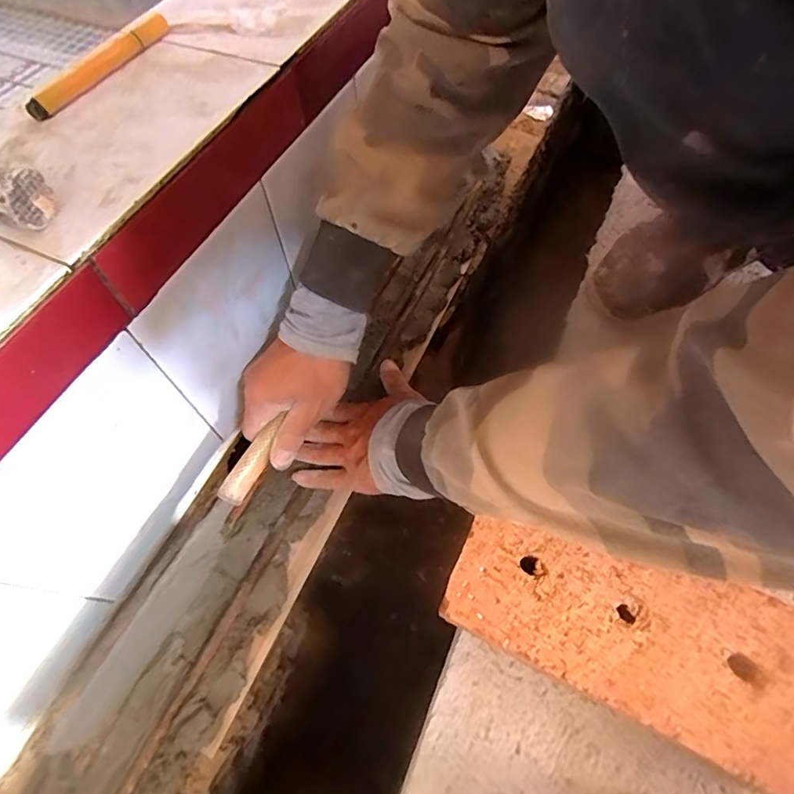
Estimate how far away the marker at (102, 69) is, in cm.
33.5
